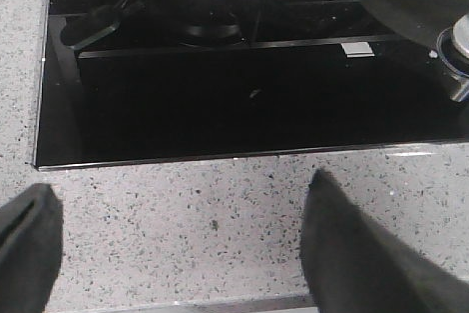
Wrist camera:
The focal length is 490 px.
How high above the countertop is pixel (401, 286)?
It's 20.1 cm up.
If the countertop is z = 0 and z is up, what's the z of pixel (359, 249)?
Its height is 19.0 cm.
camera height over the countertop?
It's 28.1 cm up.
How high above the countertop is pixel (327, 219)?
It's 17.9 cm up.
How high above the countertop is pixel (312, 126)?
Its height is 0.0 cm.
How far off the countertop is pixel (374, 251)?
Its height is 19.5 cm.
